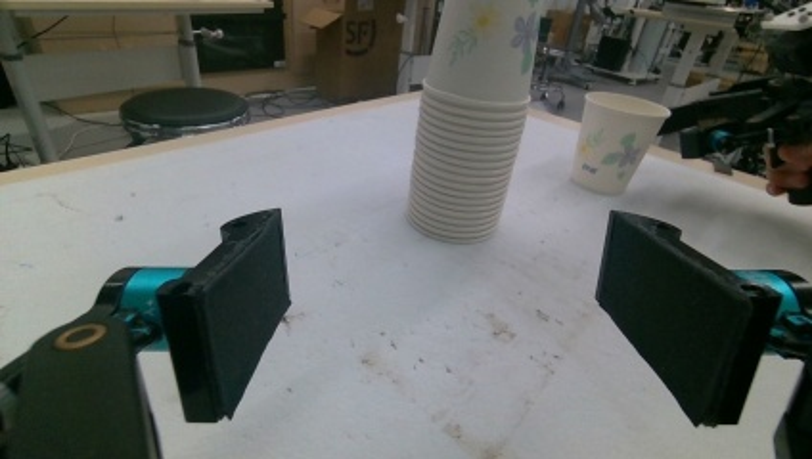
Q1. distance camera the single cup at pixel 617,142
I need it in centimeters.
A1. about 36.5 centimeters

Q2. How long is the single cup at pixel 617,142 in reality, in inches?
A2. about 3.9 inches

